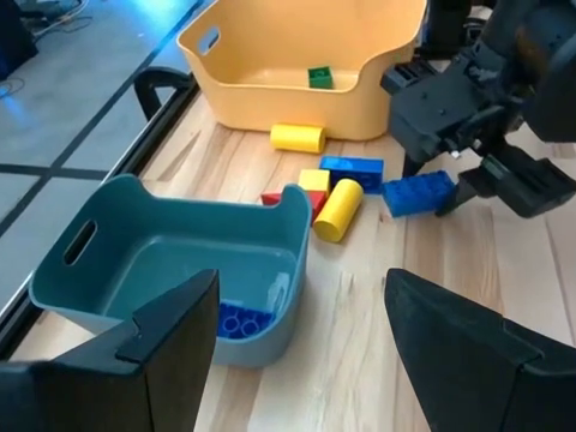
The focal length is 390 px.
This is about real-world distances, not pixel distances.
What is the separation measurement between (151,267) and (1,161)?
239.2cm

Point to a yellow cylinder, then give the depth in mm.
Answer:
(339, 208), 374 mm

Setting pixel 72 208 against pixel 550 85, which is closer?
pixel 550 85

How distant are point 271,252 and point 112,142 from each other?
209.2 centimetres

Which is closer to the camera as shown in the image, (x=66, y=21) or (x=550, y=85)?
(x=550, y=85)

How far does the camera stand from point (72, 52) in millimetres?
3136

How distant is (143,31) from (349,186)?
11.425 ft

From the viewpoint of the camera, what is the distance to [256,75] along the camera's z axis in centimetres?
60.9

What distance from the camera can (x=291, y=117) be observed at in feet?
1.55

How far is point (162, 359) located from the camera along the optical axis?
0.212 ft

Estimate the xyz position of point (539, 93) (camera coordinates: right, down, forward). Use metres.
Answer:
(0.133, -0.065, 0.211)

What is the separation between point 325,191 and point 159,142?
10.59 inches

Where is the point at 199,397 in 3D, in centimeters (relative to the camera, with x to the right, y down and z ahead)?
(-2.0, 4.2, 8.8)

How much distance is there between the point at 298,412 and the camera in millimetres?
282

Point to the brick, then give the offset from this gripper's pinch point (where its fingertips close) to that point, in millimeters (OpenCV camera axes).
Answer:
[419, 193], offset (120, -41, 268)

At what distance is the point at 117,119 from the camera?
7.624 feet

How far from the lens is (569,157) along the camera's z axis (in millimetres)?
422

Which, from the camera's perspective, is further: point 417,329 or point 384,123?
point 384,123

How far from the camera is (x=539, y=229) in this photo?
365mm
